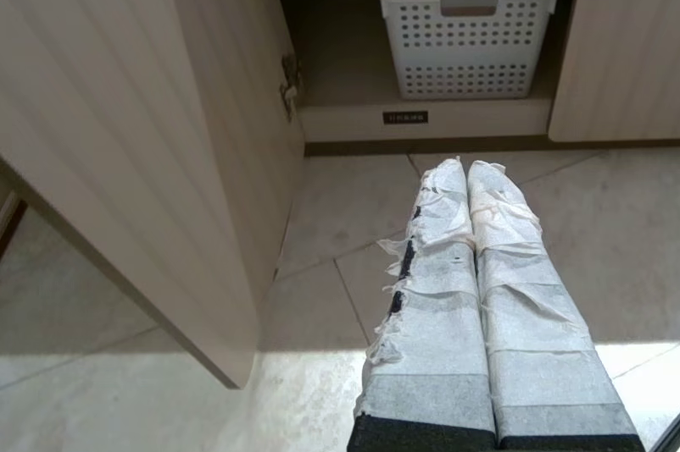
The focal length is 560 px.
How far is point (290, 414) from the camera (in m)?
0.71
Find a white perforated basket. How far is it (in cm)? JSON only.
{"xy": [465, 39], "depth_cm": 81.1}
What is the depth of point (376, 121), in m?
0.88
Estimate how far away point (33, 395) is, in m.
0.73
